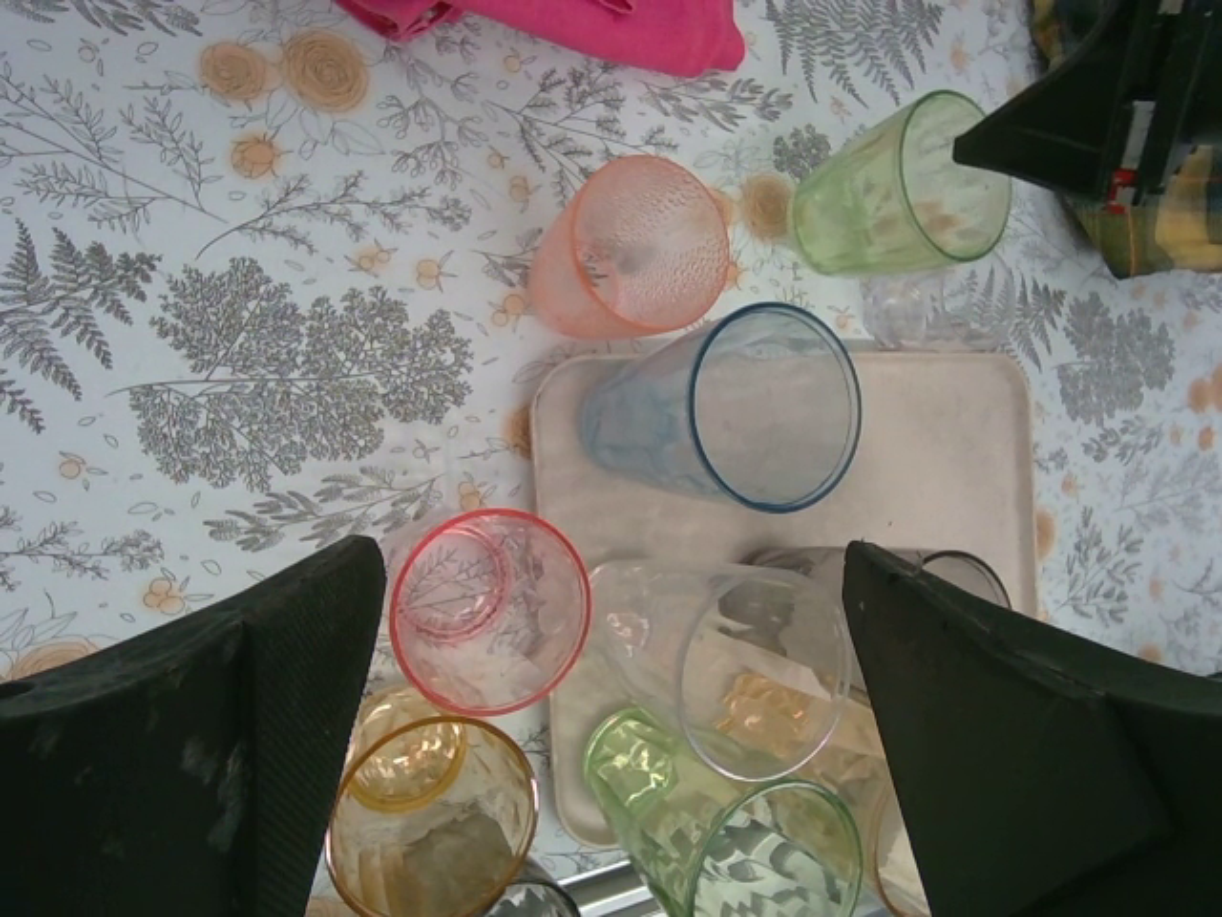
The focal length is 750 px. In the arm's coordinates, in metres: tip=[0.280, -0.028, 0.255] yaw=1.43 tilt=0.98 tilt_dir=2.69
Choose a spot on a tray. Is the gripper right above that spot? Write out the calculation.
Tray: pixel (940, 476)
Going straight down, the gripper lands at: (451, 523)
Offset right in the picture ≈ 0.357 m
Offset up in the picture ≈ 0.022 m
Picture right, in the arm's axes = (cos(yaw), sin(yaw)) = (cos(1.43), sin(1.43)) = (0.140, 0.990)
Picture up, in the arm's axes = (-sin(yaw), cos(yaw)) = (-0.990, 0.140)
Move = offset right × picture right + offset up × picture up = 0.357 × (0.140, 0.990) + 0.022 × (-0.990, 0.140) = (0.028, 0.357) m
New position = tip + move = (0.280, -0.028) + (0.028, 0.357) = (0.308, 0.329) m
Length of the move = √(0.028² + 0.357²) = 0.358 m
Lined up (within 0.02 m)? 0.358 ≥ 0.02, so no
